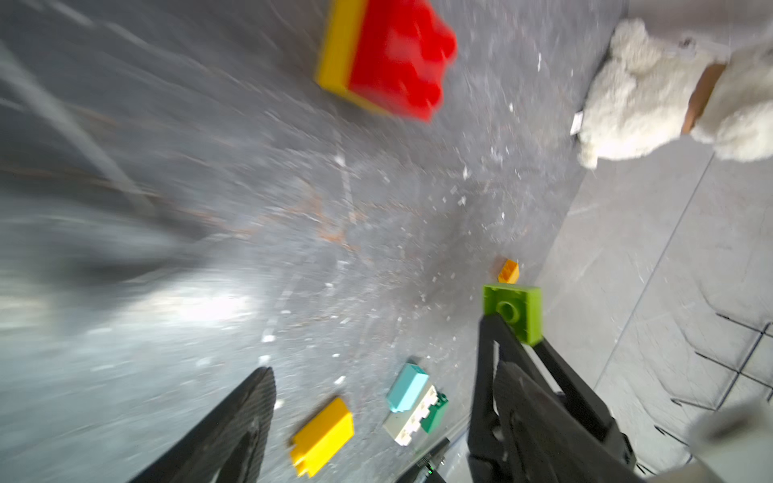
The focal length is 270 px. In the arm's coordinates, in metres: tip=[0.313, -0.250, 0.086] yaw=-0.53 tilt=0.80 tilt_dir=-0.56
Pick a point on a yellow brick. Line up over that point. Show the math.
Yellow brick: at (323, 436)
Going straight down, the gripper lands at: (287, 289)
Gap right in the image ~ -0.002 m
Gap up in the image ~ -0.112 m
Image right, in the arm's axes = (cos(yaw), sin(yaw)) = (cos(-0.53), sin(-0.53)) = (0.863, -0.506)
Image up, in the arm's axes = (-sin(yaw), cos(yaw)) = (0.506, 0.863)
Move = gap right * image right + gap up * image up = -0.002 * (0.863, -0.506) + (-0.112) * (0.506, 0.863) = (-0.058, -0.096) m
Target = tip + move = (0.313, -0.250) + (-0.058, -0.096) = (0.255, -0.346) m
Length of the move = sqrt((-0.058)**2 + (-0.096)**2) = 0.112 m
Lined up to begin with (within 0.02 m)? 0.112 >= 0.02, so no
